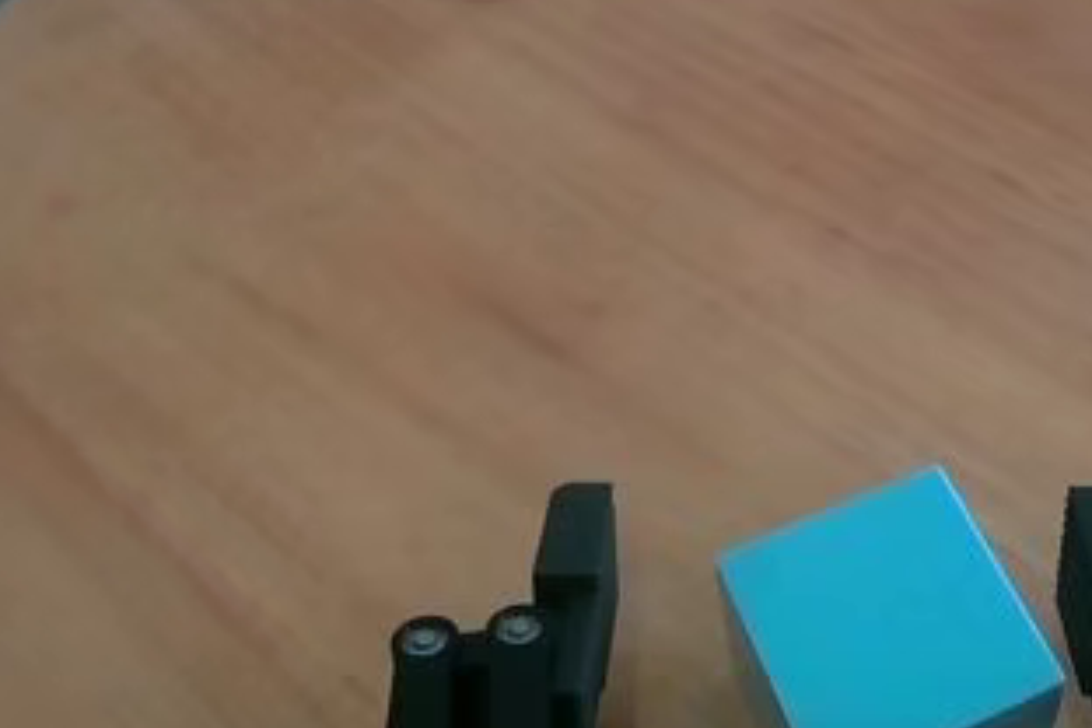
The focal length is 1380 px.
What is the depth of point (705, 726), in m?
0.178
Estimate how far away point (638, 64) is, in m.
0.269
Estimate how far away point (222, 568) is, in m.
0.198
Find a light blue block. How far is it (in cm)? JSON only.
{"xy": [904, 670], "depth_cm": 14.6}
